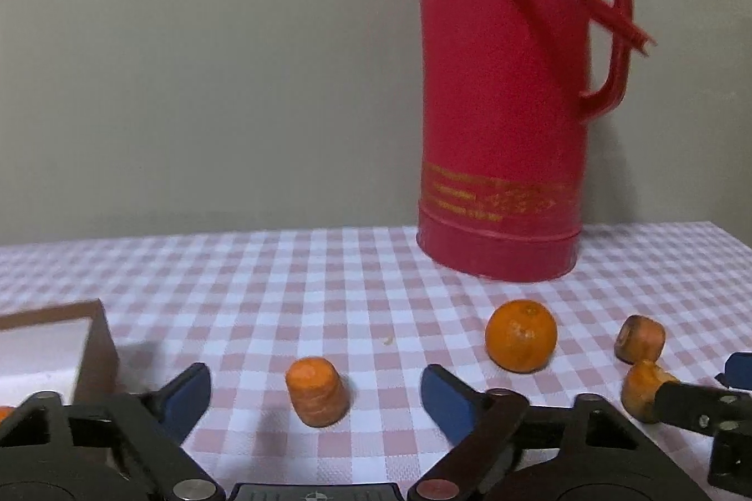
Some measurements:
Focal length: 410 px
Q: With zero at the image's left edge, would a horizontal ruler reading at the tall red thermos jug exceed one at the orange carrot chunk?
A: yes
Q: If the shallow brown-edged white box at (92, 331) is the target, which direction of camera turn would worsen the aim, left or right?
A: right
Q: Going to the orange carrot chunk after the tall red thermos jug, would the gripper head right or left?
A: left
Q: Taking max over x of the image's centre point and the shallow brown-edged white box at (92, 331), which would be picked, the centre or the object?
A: the centre
